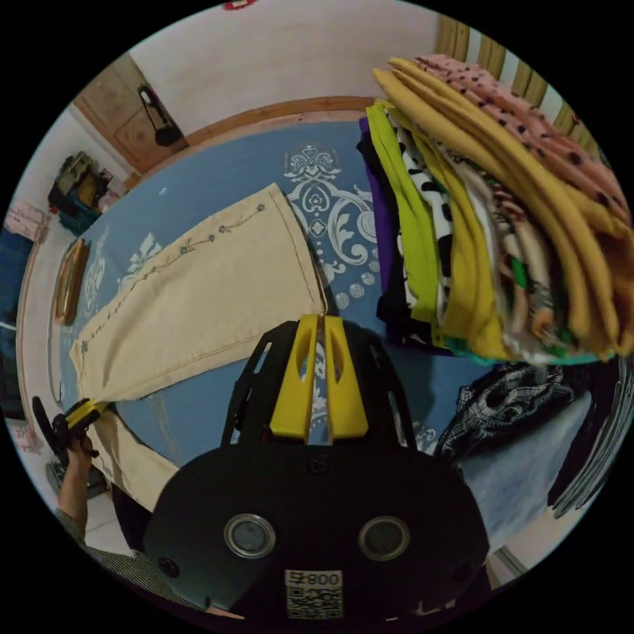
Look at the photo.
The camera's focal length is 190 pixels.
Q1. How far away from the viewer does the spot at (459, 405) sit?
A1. about 202 millimeters

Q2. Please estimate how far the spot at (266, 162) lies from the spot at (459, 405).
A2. about 554 millimeters

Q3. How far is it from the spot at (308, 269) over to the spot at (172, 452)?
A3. about 418 millimeters

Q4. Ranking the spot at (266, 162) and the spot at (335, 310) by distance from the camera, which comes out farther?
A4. the spot at (266, 162)

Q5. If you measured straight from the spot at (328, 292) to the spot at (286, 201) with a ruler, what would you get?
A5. about 176 millimeters

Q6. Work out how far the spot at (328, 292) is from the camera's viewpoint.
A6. about 249 millimeters

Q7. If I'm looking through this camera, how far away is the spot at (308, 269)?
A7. about 254 millimeters

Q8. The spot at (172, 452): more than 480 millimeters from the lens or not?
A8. no

